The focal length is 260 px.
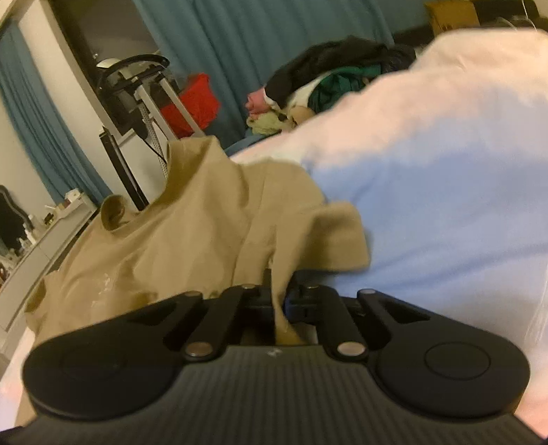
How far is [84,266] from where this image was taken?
30.0cm

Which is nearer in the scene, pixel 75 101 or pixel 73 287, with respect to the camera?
pixel 73 287

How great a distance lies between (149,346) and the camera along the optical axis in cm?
5.7

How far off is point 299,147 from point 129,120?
5.283 ft

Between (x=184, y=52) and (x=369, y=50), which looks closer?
(x=369, y=50)

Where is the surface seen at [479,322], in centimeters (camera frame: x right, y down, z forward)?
(9.6, 4.8, 8.6)

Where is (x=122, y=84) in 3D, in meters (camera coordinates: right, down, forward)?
(-0.526, -0.472, 0.683)

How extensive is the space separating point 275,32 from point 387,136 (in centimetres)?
122.5

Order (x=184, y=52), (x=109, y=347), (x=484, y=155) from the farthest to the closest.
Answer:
(x=184, y=52), (x=484, y=155), (x=109, y=347)

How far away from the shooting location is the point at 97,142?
4.756 feet

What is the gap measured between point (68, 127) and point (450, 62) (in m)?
2.129

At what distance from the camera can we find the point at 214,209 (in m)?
0.213

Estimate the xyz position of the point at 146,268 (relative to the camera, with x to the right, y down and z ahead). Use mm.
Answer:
(-116, 43, 213)

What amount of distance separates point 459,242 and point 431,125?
0.426ft

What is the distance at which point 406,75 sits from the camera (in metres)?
0.269

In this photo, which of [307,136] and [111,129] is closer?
[307,136]

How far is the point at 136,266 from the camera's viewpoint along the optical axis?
0.732ft

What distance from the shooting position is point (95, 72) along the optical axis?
1.274 metres

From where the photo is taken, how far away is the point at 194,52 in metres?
1.094

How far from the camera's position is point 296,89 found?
33.77 inches

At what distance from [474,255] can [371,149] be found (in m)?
0.140

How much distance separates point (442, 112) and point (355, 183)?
122 millimetres

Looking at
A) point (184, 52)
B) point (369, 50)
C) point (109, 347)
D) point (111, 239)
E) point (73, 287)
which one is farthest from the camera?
point (184, 52)
